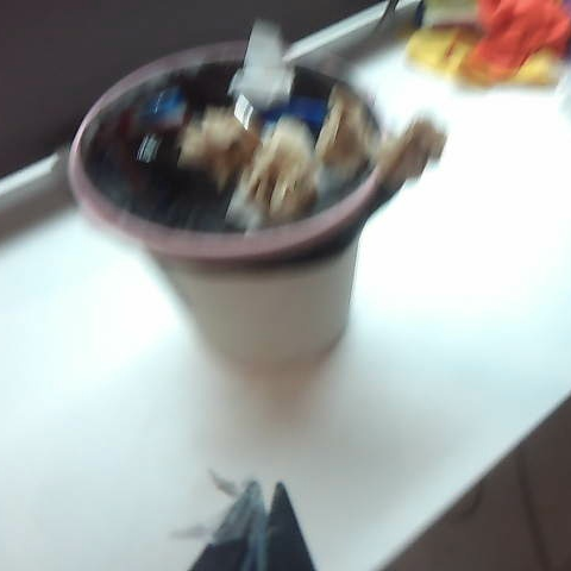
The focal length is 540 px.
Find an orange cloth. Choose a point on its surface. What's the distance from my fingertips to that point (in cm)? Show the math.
Where the fingertips would meet: pixel (267, 503), depth ≈ 9.5 cm
Orange cloth: pixel (520, 26), depth ≈ 86.2 cm
Ahead = object depth - fingertip depth = 86.2 - 9.5 = 76.7 cm
Right of the fingertips ≈ 32.6 cm
Down from the fingertips ≈ -45.1 cm
Distance = sqrt(ahead^2 + right^2 + down^2) = sqrt(76.7^2 + 32.6^2 + (-45.1)^2) = 94.8 cm
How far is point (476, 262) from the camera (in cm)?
67.9
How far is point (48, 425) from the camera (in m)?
0.57
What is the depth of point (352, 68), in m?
0.93
